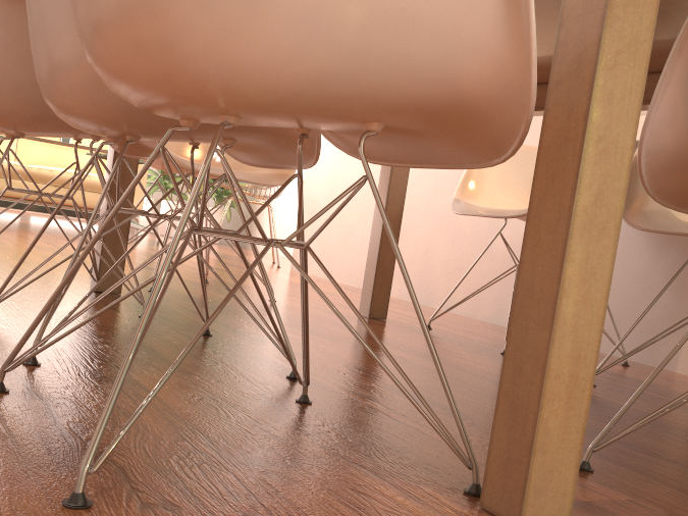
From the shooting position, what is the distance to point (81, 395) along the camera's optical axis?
1.33 metres

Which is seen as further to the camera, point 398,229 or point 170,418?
point 398,229

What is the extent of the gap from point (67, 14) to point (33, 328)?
0.60m

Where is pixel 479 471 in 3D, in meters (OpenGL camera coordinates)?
(0.19, -0.29, -1.22)

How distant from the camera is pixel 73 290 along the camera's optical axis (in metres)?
2.69

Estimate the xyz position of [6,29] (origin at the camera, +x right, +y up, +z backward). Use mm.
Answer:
(-762, 517, -2111)

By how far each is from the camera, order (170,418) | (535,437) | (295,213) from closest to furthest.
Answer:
(535,437)
(170,418)
(295,213)

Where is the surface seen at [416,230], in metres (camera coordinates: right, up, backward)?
(0.36, 0.13, -4.40)

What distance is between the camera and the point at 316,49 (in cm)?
97

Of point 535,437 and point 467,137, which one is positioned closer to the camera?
point 535,437

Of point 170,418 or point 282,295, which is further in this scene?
point 282,295

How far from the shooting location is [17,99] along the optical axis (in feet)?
7.11

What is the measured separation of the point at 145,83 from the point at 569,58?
1.55 ft

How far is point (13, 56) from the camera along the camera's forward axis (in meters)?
2.13

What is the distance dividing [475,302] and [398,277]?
2.18 ft

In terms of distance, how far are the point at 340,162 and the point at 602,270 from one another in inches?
167

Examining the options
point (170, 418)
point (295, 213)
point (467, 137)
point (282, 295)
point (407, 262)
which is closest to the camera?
point (467, 137)

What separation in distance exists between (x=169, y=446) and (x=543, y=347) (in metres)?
0.48

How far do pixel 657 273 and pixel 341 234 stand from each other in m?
2.31

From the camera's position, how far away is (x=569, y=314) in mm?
980

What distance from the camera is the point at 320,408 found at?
1490 millimetres

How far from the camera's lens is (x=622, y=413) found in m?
1.30

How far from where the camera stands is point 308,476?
3.52 ft
